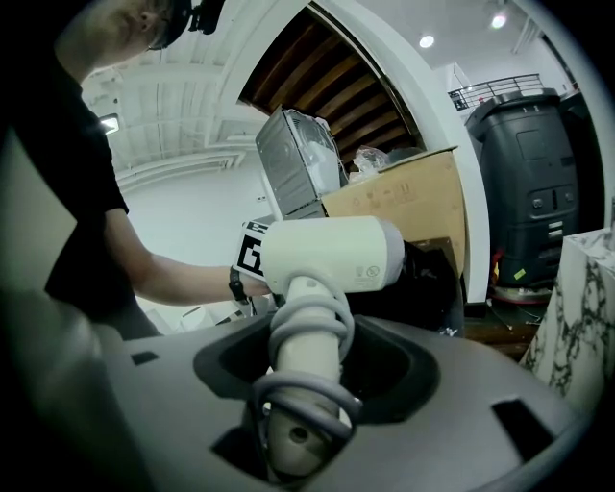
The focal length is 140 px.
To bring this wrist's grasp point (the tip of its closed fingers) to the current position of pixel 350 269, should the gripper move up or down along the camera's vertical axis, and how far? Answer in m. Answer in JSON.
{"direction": "up", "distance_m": 0.035}

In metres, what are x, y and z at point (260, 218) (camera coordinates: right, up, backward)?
(-0.977, 0.492, -2.638)

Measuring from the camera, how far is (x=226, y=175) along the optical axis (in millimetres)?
2305

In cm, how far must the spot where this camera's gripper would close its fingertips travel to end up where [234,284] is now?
16.9

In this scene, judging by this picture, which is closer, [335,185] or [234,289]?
[234,289]

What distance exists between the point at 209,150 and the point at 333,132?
72.91 inches

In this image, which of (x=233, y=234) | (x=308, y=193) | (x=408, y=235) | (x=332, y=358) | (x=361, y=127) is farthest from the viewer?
(x=233, y=234)

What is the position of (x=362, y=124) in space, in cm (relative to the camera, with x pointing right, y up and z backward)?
(69.3, 165.6, -160.0)

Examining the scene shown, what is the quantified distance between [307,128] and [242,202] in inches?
77.10

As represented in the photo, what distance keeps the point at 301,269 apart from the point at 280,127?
1300 mm

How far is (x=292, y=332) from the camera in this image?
6.7 centimetres

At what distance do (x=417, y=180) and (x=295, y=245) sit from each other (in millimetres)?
460

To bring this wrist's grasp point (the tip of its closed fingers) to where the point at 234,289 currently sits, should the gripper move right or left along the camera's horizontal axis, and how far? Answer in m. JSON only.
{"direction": "left", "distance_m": 0.124}

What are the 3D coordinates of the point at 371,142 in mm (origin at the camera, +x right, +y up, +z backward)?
(875, 1513, -1806)

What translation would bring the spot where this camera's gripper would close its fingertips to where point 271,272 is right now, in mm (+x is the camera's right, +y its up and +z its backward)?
(-24, 32, -1)

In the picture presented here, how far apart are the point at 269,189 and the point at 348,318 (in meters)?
3.21

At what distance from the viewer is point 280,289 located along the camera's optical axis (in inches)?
4.34

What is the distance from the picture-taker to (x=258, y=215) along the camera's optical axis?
8.801 ft

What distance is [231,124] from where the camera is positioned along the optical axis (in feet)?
5.08

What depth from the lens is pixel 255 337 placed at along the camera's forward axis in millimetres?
66

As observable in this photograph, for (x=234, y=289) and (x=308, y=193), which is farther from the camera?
(x=308, y=193)

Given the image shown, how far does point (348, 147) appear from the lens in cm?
195.0

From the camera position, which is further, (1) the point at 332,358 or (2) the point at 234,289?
(2) the point at 234,289

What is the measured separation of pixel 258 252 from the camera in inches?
7.95

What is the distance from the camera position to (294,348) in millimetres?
62

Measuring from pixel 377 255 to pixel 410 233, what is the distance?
0.47m

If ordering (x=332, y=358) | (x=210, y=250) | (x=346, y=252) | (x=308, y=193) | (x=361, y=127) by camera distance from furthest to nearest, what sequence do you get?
(x=210, y=250)
(x=361, y=127)
(x=308, y=193)
(x=346, y=252)
(x=332, y=358)
